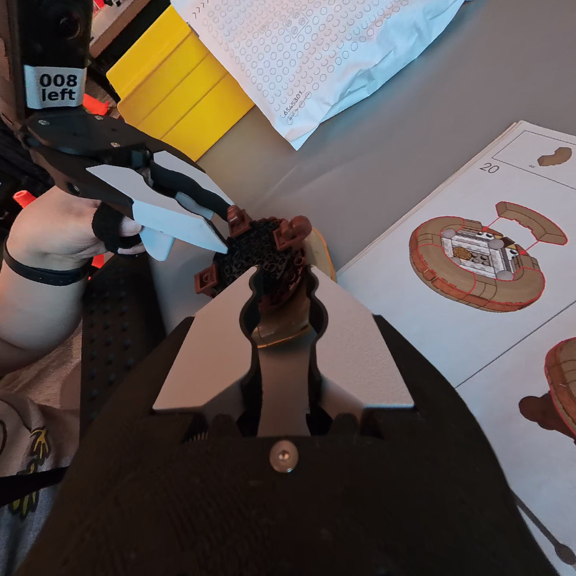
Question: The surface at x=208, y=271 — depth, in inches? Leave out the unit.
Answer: 6.9

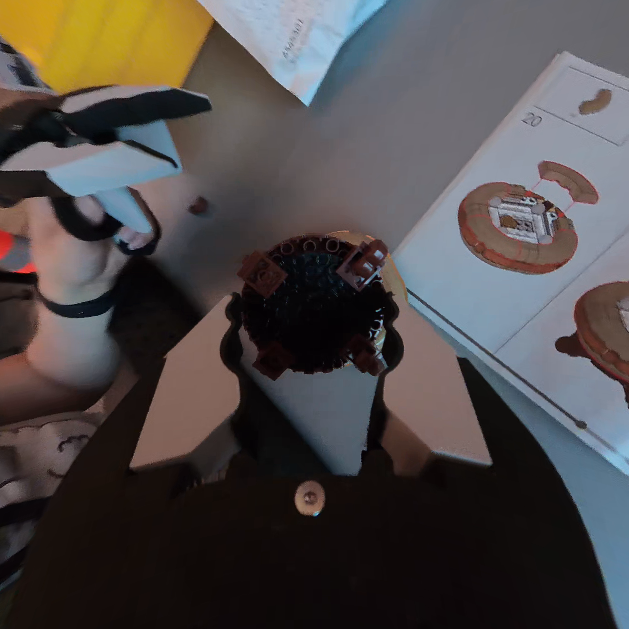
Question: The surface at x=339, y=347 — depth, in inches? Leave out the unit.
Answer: 5.7

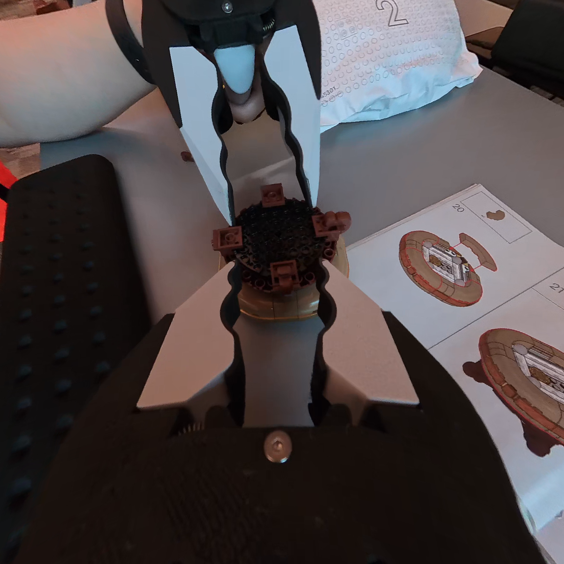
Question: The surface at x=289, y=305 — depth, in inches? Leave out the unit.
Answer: 6.2

